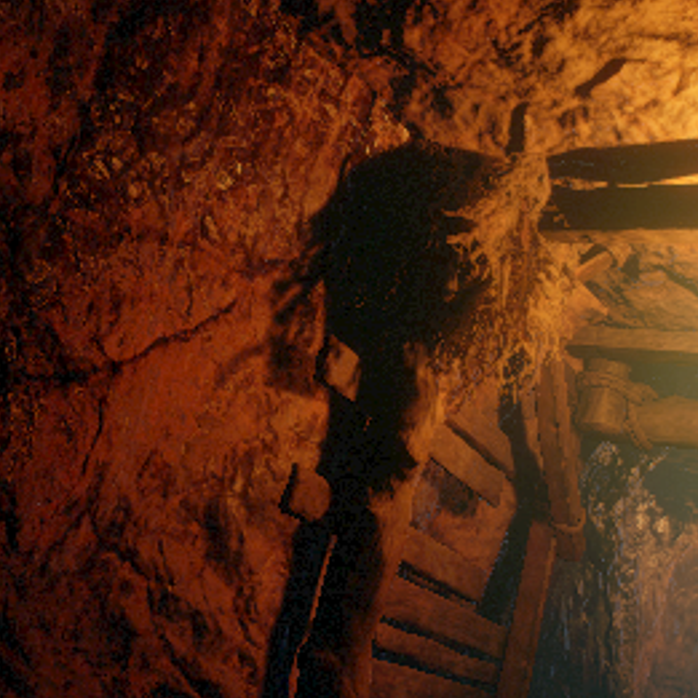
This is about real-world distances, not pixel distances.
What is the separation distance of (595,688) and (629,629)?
159 centimetres

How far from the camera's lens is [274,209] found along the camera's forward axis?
4.54 m

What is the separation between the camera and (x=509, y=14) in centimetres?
408

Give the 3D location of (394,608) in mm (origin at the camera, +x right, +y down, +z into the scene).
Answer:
(226, 1564, 5423)

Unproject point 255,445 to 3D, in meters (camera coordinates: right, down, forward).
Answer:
(-0.51, 0.49, 4.46)

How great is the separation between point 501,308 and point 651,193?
1.03m

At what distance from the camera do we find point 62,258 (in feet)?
10.8

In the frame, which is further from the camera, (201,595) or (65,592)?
(201,595)

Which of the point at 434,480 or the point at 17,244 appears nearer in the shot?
the point at 17,244

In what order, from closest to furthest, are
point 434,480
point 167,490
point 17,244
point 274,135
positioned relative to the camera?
point 17,244 < point 167,490 < point 274,135 < point 434,480

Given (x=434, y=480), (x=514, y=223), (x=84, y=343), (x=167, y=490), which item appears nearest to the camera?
(x=84, y=343)

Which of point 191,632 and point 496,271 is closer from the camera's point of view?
point 191,632

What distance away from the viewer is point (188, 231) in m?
4.08

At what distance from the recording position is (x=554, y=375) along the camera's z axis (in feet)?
20.6

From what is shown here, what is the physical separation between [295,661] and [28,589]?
1861 mm

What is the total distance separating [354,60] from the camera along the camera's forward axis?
15.1 feet

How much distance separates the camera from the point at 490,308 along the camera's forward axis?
15.9ft

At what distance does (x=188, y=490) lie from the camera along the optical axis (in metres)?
4.20

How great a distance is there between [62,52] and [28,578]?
218 cm

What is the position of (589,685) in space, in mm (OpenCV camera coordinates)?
(2364, 3454, 9646)

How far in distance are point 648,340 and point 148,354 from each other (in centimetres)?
416

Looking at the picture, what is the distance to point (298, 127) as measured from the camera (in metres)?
4.55

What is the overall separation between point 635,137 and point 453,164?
935 millimetres
